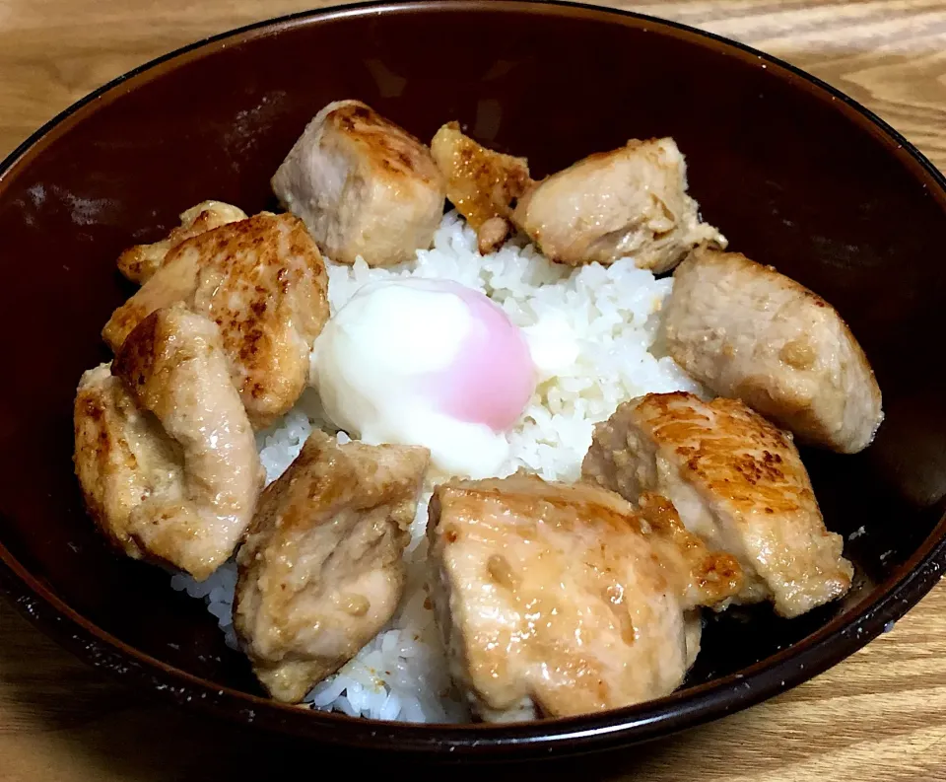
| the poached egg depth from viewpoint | 275 mm |
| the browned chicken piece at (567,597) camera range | 221 mm |
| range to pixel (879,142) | 282 mm |
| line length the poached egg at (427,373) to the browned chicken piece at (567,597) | 71 mm |
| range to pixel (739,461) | 248 mm |
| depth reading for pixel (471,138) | 328 mm |
